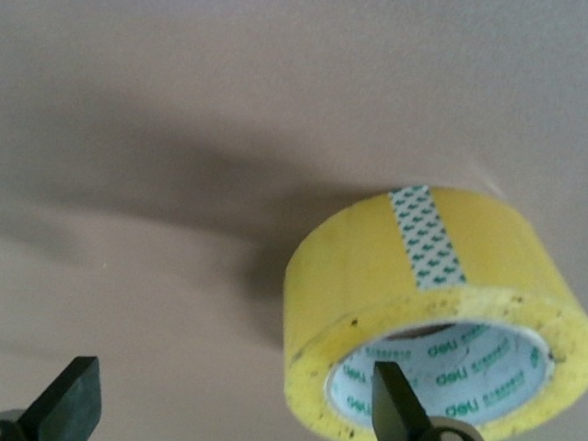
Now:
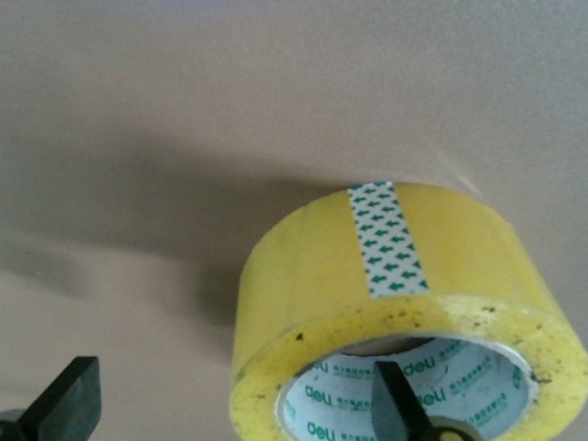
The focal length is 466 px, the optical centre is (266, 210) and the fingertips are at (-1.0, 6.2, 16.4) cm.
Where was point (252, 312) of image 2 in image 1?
[305, 299]
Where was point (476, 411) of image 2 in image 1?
[495, 387]
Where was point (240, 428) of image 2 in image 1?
[291, 401]
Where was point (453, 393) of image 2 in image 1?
[474, 371]
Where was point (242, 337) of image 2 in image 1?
[297, 320]
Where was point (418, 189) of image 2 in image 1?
[452, 194]
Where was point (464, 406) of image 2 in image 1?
[484, 383]
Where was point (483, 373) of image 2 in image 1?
[502, 353]
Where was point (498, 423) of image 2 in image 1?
[516, 397]
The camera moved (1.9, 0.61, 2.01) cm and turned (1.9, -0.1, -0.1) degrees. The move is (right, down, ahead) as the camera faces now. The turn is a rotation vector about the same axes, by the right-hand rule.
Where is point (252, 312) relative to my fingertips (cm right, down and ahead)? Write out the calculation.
In image 1: (305, 299)
Lens distortion: small
With the camera's turn undone = (305, 299) rotated by (-1.9, 0.1, 0.1) degrees = (306, 315)
Shift in x = 306 − 252 = 54 px
Pixels from centre = 306 − 266 = 40 px
Depth = (focal length × move right − pixels from centre × move ahead) ÷ shift = (466 × 1.9 − 40 × 2.01) ÷ 54 = (885.4 − 80.4) ÷ 54 = 805 ÷ 54 = 14.9 cm
Right of the camera = (x − centre x) × depth ÷ focal length = (252 − 266) × 14.9 ÷ 466 = -0.4 cm
Down from the camera = (y − centre y) × depth ÷ focal length = (312 − 210) × 14.9 ÷ 466 = 3.3 cm
From the fingertips = (right, down, depth) − fingertips = (-0.4, 3.3, 14.9) − (-1.0, 6.2, 16.4) = (0.6, -2.9, -1.5) cm
If I closed now, would that point be between the fingertips? no
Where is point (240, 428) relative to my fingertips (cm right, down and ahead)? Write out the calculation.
In image 1: (291, 401)
Lens distortion: small
With the camera's turn undone = (291, 401) rotated by (-1.9, 0.1, 0.1) degrees = (292, 419)
Shift in x = 292 − 240 = 52 px
Pixels from centre = 292 − 266 = 26 px
Depth = (focal length × move right − pixels from centre × move ahead) ÷ shift = (466 × 1.9 − 26 × 2.01) ÷ 52 = (885.4 − 52.26) ÷ 52 = 833.14 ÷ 52 = 16.0 cm
Right of the camera = (x − centre x) × depth ÷ focal length = (240 − 266) × 16.0 ÷ 466 = -0.9 cm
Down from the camera = (y − centre y) × depth ÷ focal length = (428 − 210) × 16.0 ÷ 466 = 7.5 cm
From the fingertips = (right, down, depth) − fingertips = (-0.9, 7.5, 16.0) − (-1.0, 6.2, 16.4) = (0.1, 1.3, -0.4) cm
If I closed now, would that point be between the fingertips? maybe
